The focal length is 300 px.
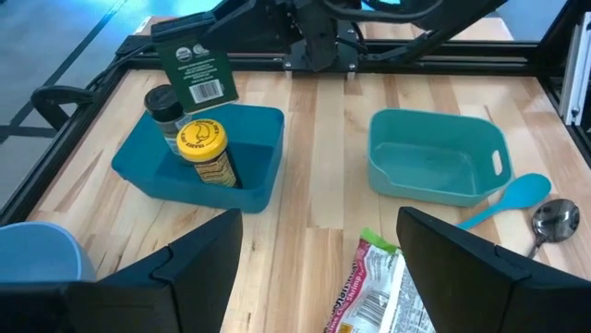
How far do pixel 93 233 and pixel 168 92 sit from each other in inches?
7.76

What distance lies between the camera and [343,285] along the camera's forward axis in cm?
31.6

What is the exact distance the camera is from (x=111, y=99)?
51.1 cm

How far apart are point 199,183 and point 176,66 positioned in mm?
120

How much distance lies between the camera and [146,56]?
0.55 meters

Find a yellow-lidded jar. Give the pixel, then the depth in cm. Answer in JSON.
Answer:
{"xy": [204, 147], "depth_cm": 29.2}

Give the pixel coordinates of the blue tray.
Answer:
[249, 189]

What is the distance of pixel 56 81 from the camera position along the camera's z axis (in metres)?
1.98

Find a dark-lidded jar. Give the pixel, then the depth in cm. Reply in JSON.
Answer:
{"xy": [165, 105], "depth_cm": 33.7}

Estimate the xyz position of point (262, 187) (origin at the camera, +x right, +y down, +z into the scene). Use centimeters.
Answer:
(-3.7, 1.9, 32.1)

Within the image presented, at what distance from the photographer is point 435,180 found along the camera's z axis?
38.4 centimetres

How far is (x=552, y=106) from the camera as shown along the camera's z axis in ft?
1.48

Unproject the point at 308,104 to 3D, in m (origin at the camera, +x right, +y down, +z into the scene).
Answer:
(0.018, -0.103, 0.479)

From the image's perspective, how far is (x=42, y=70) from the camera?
2060mm

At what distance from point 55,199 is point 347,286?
0.39 m

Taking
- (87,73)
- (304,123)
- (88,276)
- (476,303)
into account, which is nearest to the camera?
(476,303)

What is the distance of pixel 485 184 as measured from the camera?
35.8 cm

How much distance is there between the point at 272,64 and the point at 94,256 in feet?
1.28

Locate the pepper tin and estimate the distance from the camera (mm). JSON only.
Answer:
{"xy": [197, 63], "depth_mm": 274}

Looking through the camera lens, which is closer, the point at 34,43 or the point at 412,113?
the point at 412,113
